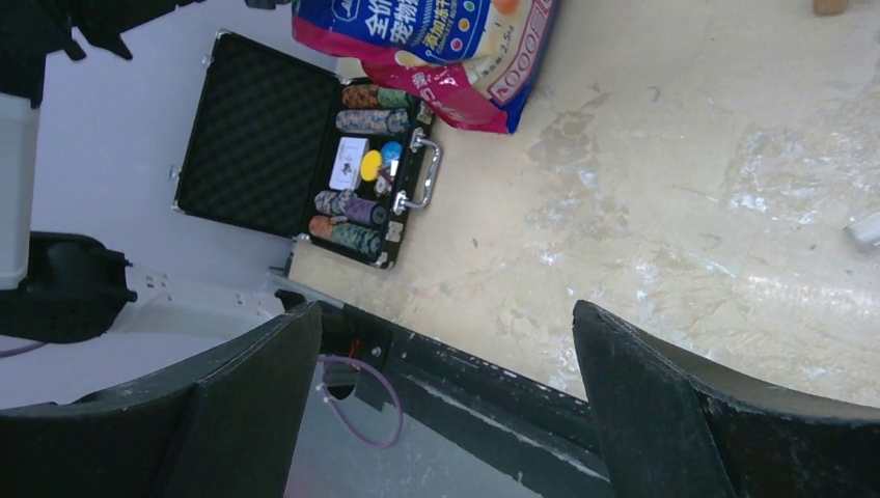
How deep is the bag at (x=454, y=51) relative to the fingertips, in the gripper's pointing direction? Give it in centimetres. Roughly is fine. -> 39
